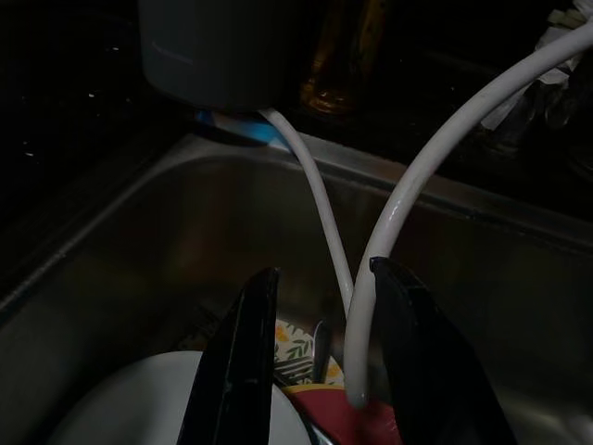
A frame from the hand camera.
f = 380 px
the flower-patterned dish @ 301,348 or point 154,367 nearer to camera -> point 154,367
point 536,95 or point 291,364 nearer to camera -> point 536,95
point 571,47 or point 214,185 nearer to camera -> point 571,47
point 90,274 or point 561,413 nearer to camera -> point 90,274
